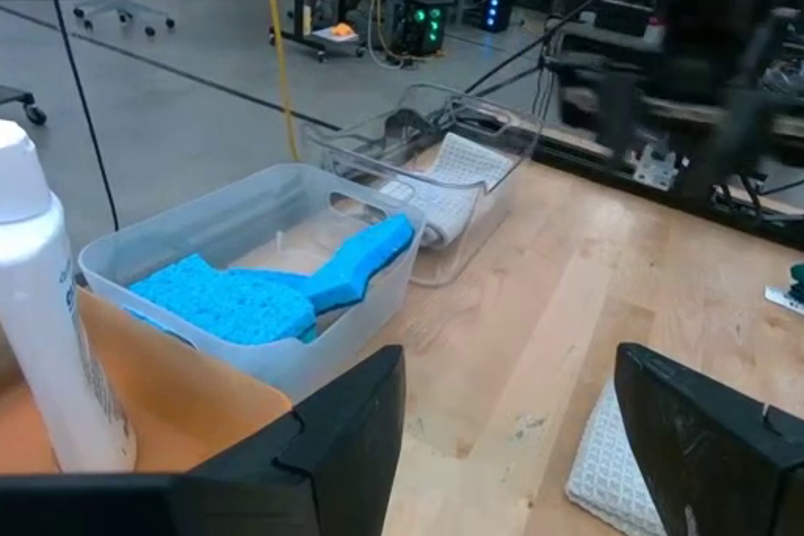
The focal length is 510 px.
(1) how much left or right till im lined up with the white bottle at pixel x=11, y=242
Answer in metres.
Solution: left: 0.165 m
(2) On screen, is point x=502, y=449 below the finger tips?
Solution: yes
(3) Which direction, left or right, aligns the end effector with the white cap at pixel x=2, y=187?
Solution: left
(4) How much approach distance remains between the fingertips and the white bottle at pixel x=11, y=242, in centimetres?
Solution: 6.9 cm
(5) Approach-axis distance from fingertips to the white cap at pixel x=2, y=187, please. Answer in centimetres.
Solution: 7.1 cm
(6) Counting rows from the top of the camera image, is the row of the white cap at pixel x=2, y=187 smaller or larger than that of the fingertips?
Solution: smaller
